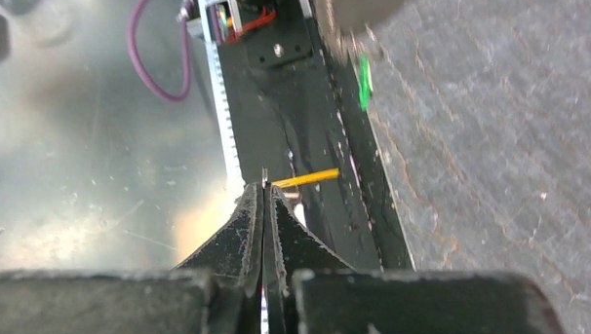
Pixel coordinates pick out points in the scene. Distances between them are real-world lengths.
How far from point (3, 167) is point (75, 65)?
0.15m

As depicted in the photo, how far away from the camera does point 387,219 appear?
406 millimetres

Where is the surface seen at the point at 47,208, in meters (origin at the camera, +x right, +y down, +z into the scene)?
(-0.285, 0.048, 0.467)

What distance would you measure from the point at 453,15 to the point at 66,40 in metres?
0.47

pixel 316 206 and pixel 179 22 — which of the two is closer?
pixel 316 206

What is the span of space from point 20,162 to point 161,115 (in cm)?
19.0

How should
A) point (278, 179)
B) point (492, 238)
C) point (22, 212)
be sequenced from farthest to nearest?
1. point (22, 212)
2. point (278, 179)
3. point (492, 238)

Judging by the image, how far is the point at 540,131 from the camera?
1.296 ft

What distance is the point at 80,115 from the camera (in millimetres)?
489

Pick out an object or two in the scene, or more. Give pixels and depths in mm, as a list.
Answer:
- yellow key (309,176): 422 mm

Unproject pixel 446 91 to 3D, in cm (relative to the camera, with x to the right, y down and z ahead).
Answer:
(14.8, -7.5, 41.9)

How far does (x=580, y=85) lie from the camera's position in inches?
15.66

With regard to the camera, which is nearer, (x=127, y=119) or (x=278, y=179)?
(x=278, y=179)

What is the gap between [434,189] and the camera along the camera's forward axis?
40.0 cm

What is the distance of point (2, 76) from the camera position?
527 mm

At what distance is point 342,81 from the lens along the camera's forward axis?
0.45m

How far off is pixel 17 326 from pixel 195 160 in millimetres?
427

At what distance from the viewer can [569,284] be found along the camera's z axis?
364mm
